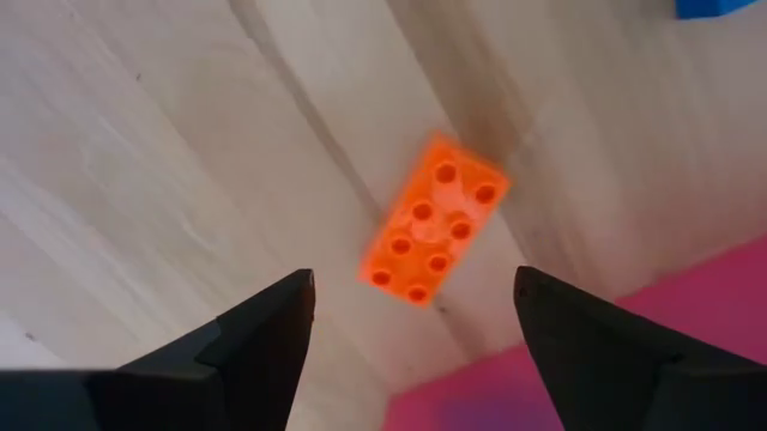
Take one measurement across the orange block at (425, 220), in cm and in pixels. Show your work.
Real size ≈ 3.4 cm
Endpoints: (396, 203), (469, 245)
Size in the image = sqrt((469 - 396)^2 + (245 - 203)^2) = 84 px
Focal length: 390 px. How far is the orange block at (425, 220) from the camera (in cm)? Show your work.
Distance from the camera = focal length * real size / size in the image = 390 * 3.4 / 84 = 15.8 cm
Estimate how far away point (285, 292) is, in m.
0.085
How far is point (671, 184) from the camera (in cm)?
15.9
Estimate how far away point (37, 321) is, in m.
0.200
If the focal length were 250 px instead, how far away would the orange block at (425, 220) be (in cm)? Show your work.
Distance from the camera = focal length * real size / size in the image = 250 * 3.4 / 84 = 10.1 cm
